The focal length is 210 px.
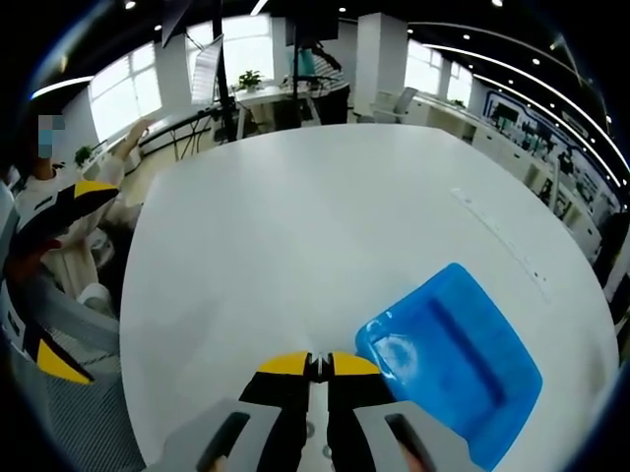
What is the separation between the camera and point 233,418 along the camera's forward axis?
4.5cm

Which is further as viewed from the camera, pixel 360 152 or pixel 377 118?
pixel 377 118

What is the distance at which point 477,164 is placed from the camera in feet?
1.61

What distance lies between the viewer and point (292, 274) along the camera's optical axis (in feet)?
0.71

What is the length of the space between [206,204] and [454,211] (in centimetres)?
41.9

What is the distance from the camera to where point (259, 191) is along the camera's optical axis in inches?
12.55

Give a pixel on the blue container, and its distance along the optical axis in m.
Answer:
(463,379), 0.133 m

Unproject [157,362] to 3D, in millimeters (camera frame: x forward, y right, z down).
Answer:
(139, -160, 111)

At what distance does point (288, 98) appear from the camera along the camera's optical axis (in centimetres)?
150.0

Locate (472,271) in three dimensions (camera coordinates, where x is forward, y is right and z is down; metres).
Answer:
(0.218, 0.204, 0.027)

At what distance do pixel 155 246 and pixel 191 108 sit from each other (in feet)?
1.82

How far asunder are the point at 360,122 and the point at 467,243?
208.8 cm

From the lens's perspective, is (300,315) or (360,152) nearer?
(300,315)

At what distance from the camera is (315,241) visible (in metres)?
0.25

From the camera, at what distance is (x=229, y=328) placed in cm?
17.3

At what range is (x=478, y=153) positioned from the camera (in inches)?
23.13

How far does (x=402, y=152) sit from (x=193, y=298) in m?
0.53

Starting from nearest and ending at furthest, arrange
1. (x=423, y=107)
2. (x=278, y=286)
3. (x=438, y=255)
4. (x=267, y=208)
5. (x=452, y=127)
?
(x=278, y=286), (x=438, y=255), (x=267, y=208), (x=423, y=107), (x=452, y=127)
